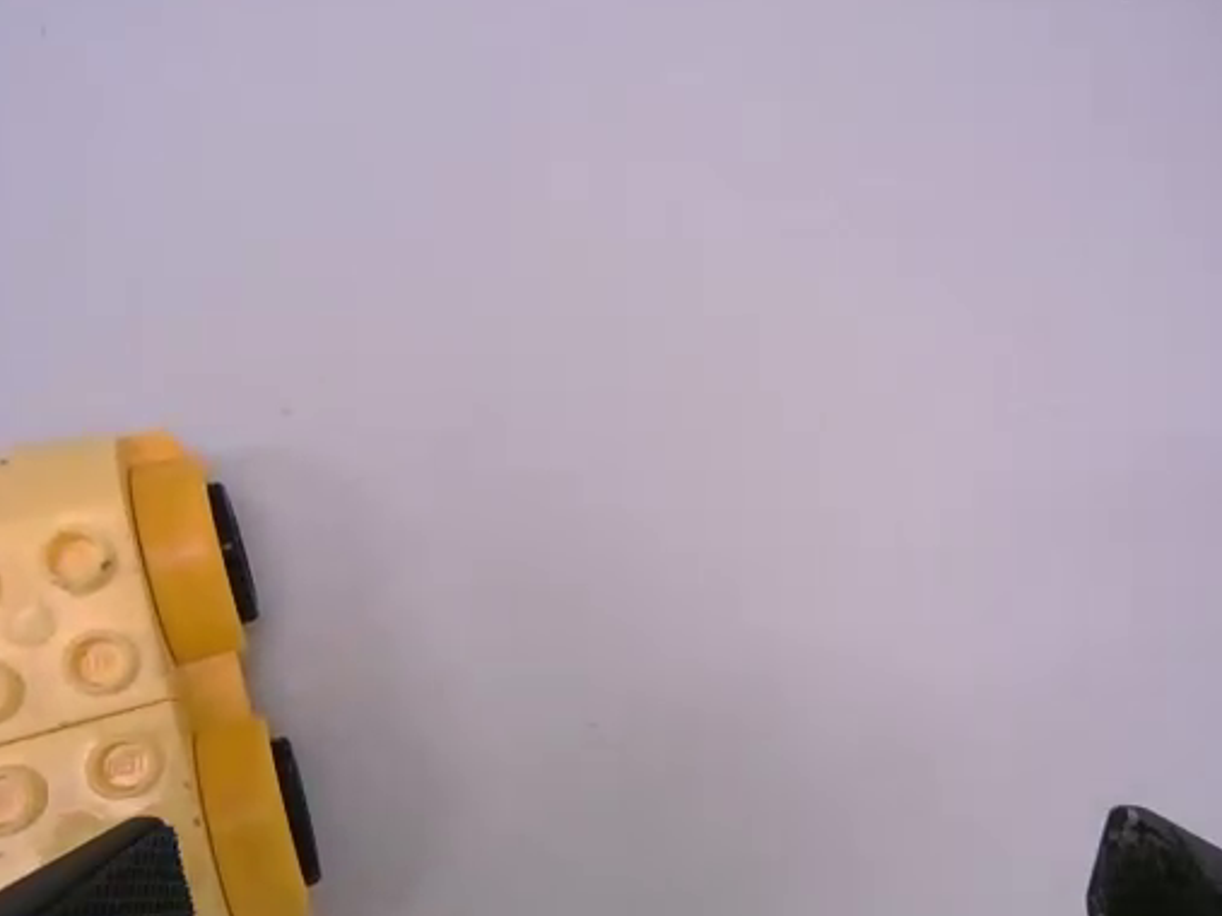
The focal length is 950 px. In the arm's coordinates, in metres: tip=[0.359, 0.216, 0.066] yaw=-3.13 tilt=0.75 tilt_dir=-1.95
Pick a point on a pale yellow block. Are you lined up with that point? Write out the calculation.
Pale yellow block: at (13, 550)
Going straight down, the gripper lands at: (465, 807)
Offset right in the image ~ -0.077 m
Offset up in the image ~ 0.041 m
Image right, in the arm's axes = (cos(yaw), sin(yaw)) = (cos(-3.13), sin(-3.13)) = (-1.000, -0.012)
Image up, in the arm's axes = (-sin(yaw), cos(yaw)) = (0.012, -1.000)
Move = offset right * image right + offset up * image up = -0.077 * (-1.000, -0.012) + 0.041 * (0.012, -1.000) = (0.077, -0.040) m
Target = tip + move = (0.359, 0.216) + (0.077, -0.040) = (0.436, 0.176) m
Distance to move = sqrt(0.077**2 + (-0.040)**2) = 0.087 m
Lined up (within 0.02 m)? 0.087 >= 0.02, so no
